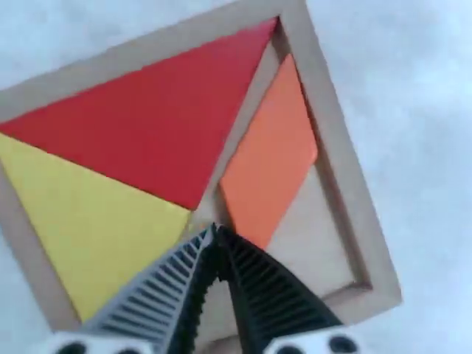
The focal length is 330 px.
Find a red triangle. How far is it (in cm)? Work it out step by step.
Pixel: (150, 128)
Edge pixels: (135, 71), (189, 208)
Apparent span = √((189 - 135)² + (208 - 71)²) = 147 px
Real span ≈ 4.6 cm
Depth = focal length × real span / apparent span = 330 × 4.6 / 147 = 10.3 cm
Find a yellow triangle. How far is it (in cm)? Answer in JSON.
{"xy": [102, 228], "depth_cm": 10.6}
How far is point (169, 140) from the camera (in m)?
0.106
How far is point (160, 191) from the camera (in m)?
0.107
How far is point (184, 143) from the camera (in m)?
0.106
